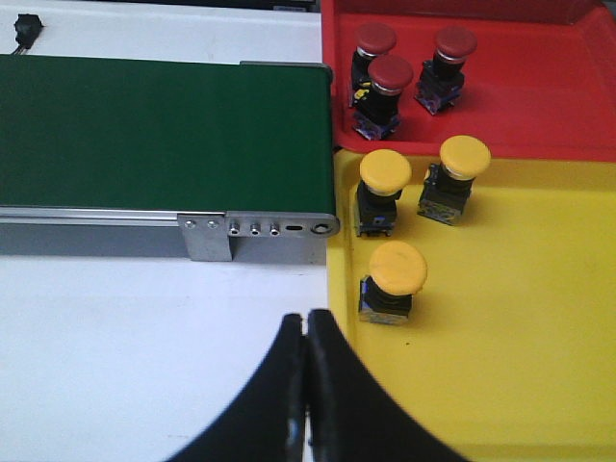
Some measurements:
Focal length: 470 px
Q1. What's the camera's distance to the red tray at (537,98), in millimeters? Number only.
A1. 496

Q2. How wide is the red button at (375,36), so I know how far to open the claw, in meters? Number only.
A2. 0.034

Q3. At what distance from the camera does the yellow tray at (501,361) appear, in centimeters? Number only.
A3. 34.9

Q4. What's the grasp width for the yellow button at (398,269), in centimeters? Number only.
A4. 3.6

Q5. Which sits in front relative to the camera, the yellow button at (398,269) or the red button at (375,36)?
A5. yellow button

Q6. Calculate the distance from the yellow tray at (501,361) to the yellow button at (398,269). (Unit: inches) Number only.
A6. 4.7

